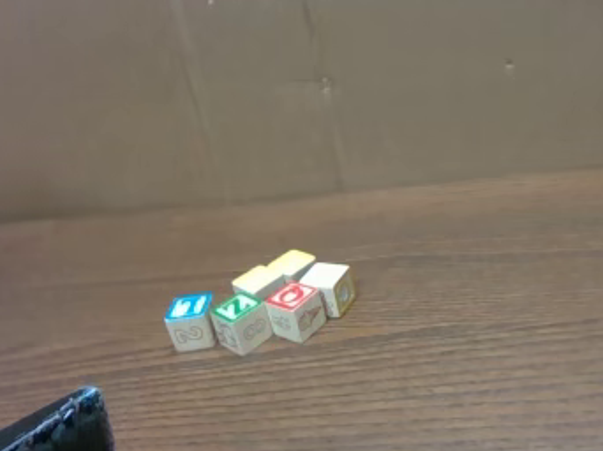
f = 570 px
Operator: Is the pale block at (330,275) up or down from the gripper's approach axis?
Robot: down
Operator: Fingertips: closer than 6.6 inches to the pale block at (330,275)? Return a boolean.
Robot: false
